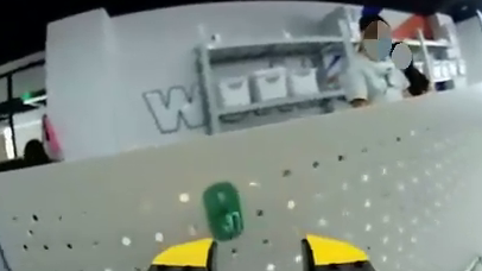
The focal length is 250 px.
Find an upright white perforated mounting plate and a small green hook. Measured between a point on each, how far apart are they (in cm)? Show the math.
Upright white perforated mounting plate: at (393, 176), depth: about 22.3 cm
Small green hook: at (222, 209), depth: about 17.3 cm
Offset in the image plane: about 16.2 cm
Depth offset = 22.3 - 17.3 = 5.0 cm
Straight-line distance = sqrt(offset in the image plane^2 + depth offset^2) = sqrt(16.2^2 + 5.0^2) = 17.0 cm
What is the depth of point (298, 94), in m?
2.266
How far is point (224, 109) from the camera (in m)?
2.091
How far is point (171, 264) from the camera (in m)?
0.077
